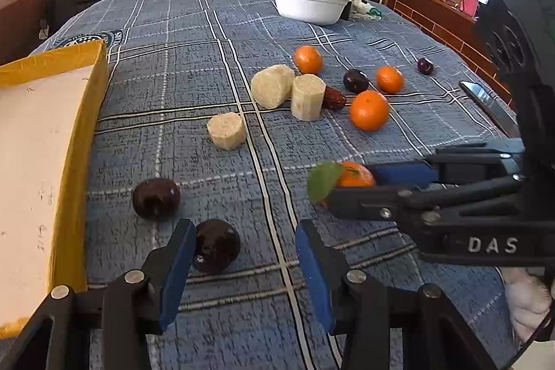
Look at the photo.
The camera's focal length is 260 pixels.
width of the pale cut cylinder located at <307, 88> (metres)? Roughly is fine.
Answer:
Roughly 0.03 m.
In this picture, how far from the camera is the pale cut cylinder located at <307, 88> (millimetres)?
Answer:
213 mm from the camera.
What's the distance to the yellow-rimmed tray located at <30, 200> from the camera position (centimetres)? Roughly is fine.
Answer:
It's roughly 14 cm from the lens.
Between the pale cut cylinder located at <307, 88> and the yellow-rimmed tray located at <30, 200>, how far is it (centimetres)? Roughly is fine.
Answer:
24 cm or so.
